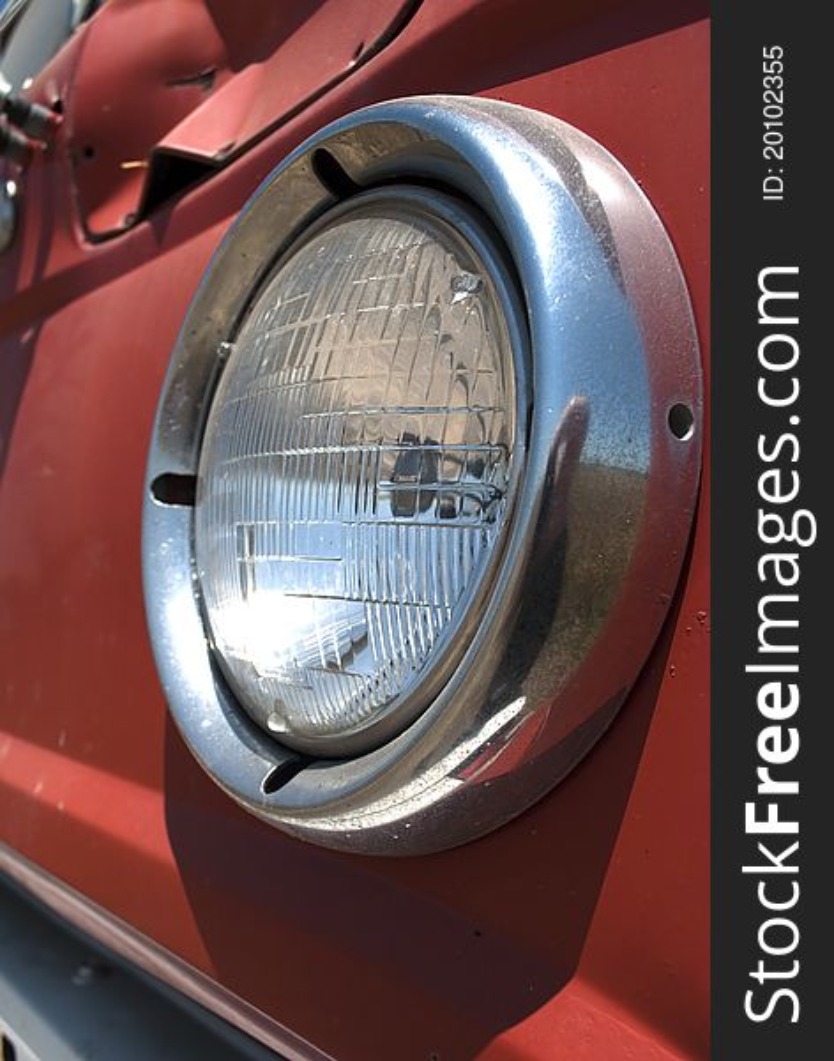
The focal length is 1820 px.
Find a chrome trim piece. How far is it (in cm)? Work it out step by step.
Pixel: (562, 501)
Edges: (398, 851), (541, 114)
Apparent span = sqrt((541 - 398)**2 + (851 - 114)**2) = 751 px
Actual span ~ 21.9 cm
Distance = focal length * actual span / apparent span = 1820 * 21.9 / 751 = 53.1 cm
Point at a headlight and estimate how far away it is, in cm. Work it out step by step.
Pixel: (419, 474)
Edges: (340, 846), (499, 103)
Apparent span = sqrt((499 - 340)**2 + (846 - 103)**2) = 760 px
Actual span ~ 23.1 cm
Distance = focal length * actual span / apparent span = 1820 * 23.1 / 760 = 55.3 cm
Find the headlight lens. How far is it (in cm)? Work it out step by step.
Pixel: (359, 476)
Edges: (311, 747), (401, 200)
Apparent span = sqrt((401 - 311)**2 + (747 - 200)**2) = 554 px
Actual span ~ 17.4 cm
Distance = focal length * actual span / apparent span = 1820 * 17.4 / 554 = 57.2 cm
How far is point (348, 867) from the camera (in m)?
0.620
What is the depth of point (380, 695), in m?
0.558
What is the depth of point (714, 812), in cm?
50.8
